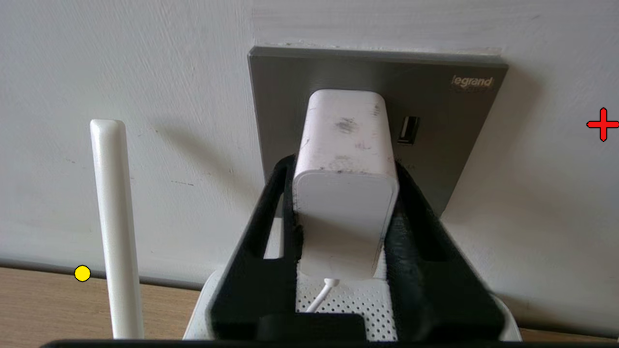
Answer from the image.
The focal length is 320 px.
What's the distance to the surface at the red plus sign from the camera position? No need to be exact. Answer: 0.14 meters
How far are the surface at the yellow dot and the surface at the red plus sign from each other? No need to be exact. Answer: 0.38 meters
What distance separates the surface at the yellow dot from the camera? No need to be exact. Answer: 0.28 meters
